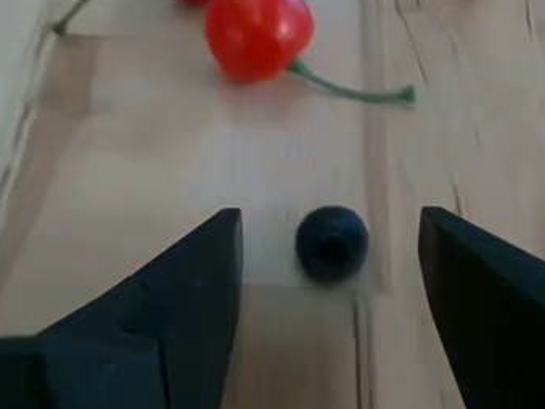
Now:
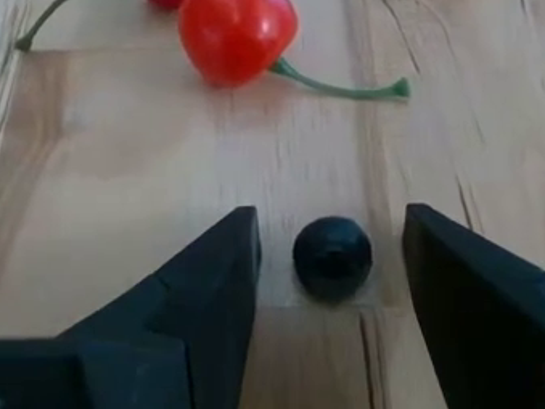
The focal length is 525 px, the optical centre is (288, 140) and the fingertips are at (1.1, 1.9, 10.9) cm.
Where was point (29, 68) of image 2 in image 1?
[63, 50]
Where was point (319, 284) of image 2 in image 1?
[318, 268]
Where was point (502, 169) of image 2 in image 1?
[497, 178]
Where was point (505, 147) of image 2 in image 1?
[502, 158]
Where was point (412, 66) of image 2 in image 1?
[420, 75]
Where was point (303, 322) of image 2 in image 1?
[300, 302]
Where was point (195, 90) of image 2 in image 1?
[215, 84]
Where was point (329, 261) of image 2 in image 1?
[329, 246]
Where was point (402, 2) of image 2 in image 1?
[415, 14]
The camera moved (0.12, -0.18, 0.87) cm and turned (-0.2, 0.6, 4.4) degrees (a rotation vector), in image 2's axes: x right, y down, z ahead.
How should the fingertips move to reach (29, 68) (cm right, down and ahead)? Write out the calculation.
Same point in image 1: (63, 50)
Lens distortion: small
Without the rotation = (63, 50) rotated by (0.2, -0.6, -4.4) degrees = (50, 66)
Parallax in x = 50 - 29 = 21 px
Pixels from centre = 50 - 288 = -238 px
Depth = (focal length * move right - pixels from centre * move ahead) / parallax = (525 * 0.12 - (-238) * 0.87) / 21 = (63 - (-207.06)) / 21 = 270.06 / 21 = 12.9 cm
Right of the camera = (x - centre x) * depth / focal length = (29 - 288) * 12.9 / 525 = -6.4 cm
Down from the camera = (y - centre y) * depth / focal length = (68 - 140) * 12.9 / 525 = -1.8 cm
Offset = (right, down, depth) - fingertips = (-6.4, -1.8, 12.9) - (1.1, 1.9, 10.9) = (-7.5, -3.7, 2.0) cm
If I closed now, would that point be between the fingertips? no
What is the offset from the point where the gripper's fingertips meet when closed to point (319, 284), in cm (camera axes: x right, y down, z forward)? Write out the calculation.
Same point in image 1: (318, 268)
Lens distortion: small
Without the rotation = (318, 268) rotated by (0.2, -0.6, -4.4) degrees = (322, 264)
Parallax in y = 264 - 284 = -20 px
Pixels from centre = 264 - 140 = 124 px
Depth = (focal length * move down - pixels from centre * move ahead) / parallax = (525 * (-0.18) - 124 * 0.87) / (-20) = (-94.5 - 107.88) / (-20) = -202.38 / (-20) = 10.1 cm
Right of the camera = (x - centre x) * depth / focal length = (319 - 288) * 10.1 / 525 = 0.6 cm
Down from the camera = (y - centre y) * depth / focal length = (284 - 140) * 10.1 / 525 = 2.8 cm
Offset = (right, down, depth) - fingertips = (0.6, 2.8, 10.1) - (1.1, 1.9, 10.9) = (-0.5, 0.9, -0.8) cm
If I closed now, would that point be between the fingertips? yes
